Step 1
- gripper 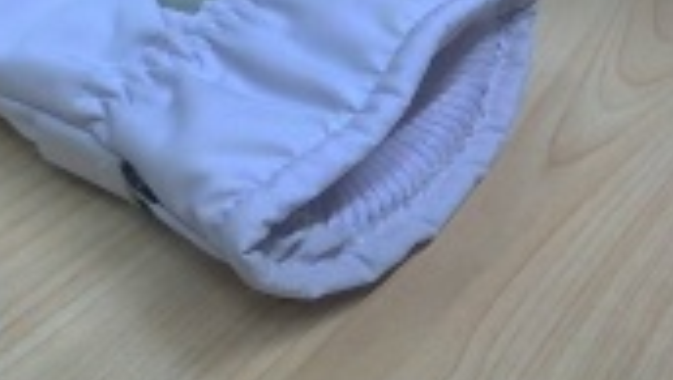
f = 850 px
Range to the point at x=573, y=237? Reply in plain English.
It's roughly 7.4 inches from the lens.
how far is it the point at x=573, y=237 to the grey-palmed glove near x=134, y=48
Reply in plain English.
About 4.1 inches apart.
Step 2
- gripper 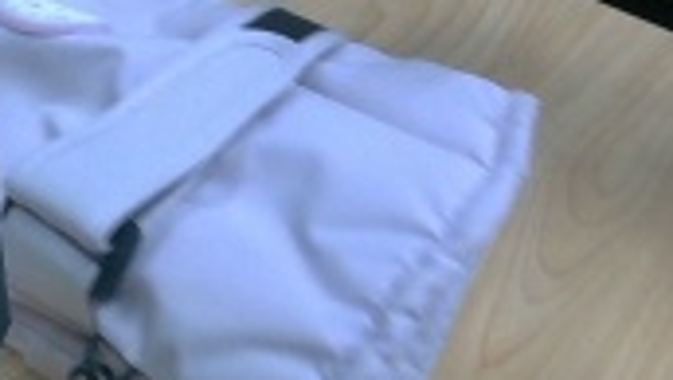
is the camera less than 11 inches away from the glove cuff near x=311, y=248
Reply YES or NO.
YES
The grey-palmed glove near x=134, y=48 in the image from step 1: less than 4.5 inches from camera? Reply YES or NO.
NO
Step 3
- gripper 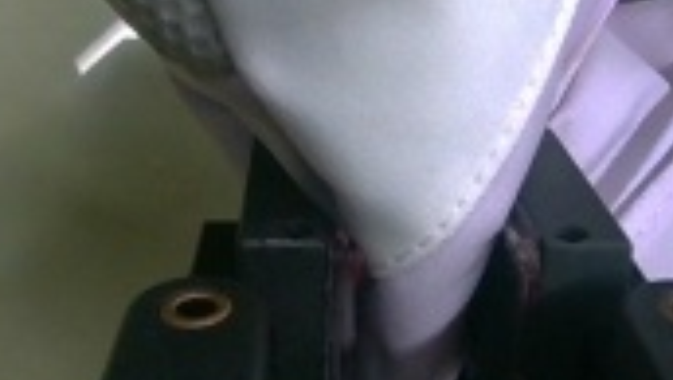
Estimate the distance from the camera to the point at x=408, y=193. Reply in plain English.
Close to 3.0 inches.
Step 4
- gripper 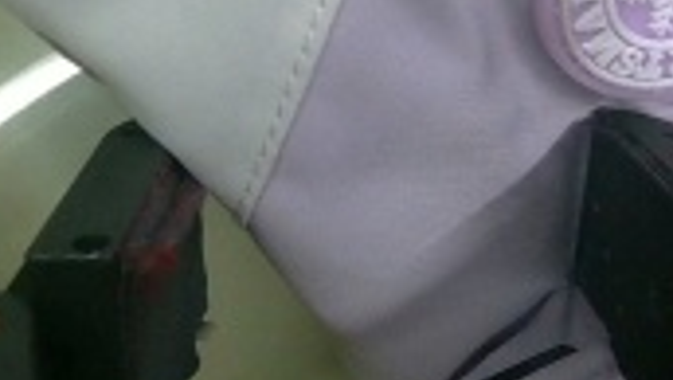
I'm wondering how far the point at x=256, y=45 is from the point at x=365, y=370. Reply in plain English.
1.6 inches
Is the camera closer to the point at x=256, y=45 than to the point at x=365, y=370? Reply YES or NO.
YES
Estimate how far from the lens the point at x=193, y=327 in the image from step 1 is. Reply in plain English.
Somewhere near 6.5 inches.
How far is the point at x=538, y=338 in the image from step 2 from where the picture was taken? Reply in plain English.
It's 9.7 inches away.
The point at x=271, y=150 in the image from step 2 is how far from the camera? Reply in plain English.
It's 6.8 inches away.
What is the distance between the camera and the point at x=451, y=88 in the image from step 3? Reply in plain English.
The point at x=451, y=88 in the image from step 3 sits about 2.9 inches away.
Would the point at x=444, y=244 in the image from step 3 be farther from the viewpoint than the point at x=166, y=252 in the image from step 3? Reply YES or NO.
NO
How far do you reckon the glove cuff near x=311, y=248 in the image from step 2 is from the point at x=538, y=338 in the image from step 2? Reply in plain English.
That's roughly 4.3 inches.
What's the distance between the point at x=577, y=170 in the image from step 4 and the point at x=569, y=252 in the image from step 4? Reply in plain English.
Close to 0.4 inches.
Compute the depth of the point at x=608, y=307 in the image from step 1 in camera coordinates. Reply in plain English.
6.8 inches, roughly.
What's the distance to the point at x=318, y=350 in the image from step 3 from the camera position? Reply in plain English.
Its depth is about 3.1 inches.
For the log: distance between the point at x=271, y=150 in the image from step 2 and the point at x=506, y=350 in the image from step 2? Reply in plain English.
Approximately 4.1 inches.
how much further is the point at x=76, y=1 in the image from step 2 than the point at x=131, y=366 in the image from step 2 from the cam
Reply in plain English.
Just about 2.0 inches.
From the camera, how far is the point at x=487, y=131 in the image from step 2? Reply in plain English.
I'd say 7.3 inches.
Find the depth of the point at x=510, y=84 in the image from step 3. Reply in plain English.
Somewhere near 2.9 inches.
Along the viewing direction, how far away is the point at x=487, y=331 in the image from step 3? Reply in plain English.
The point at x=487, y=331 in the image from step 3 sits about 3.4 inches away.
